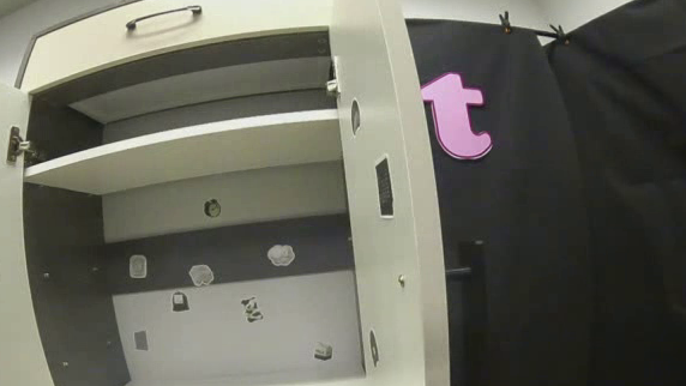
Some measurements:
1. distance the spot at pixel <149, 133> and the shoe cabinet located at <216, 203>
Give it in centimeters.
9.1 cm
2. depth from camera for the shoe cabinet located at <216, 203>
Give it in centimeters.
27.8 cm
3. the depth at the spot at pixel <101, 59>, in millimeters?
175 mm
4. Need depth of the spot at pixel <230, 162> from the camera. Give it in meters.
0.249 m
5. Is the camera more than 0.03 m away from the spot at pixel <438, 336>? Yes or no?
yes
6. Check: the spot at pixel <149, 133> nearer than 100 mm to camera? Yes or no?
no
